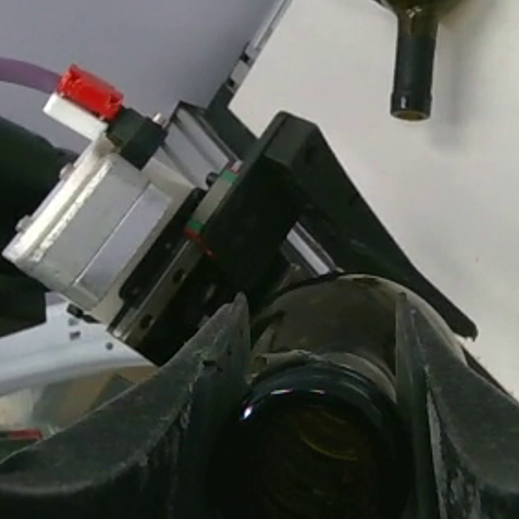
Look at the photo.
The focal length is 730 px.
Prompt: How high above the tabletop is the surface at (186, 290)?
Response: 28.9 centimeters.

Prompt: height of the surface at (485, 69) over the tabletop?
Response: 0.0 centimeters.

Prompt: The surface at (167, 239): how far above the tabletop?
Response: 30.7 centimeters.

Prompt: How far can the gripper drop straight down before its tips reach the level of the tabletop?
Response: 35.3 centimeters.

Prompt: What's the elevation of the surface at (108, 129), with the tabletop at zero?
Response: 35.3 centimeters.

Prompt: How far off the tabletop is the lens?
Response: 46.9 centimeters.

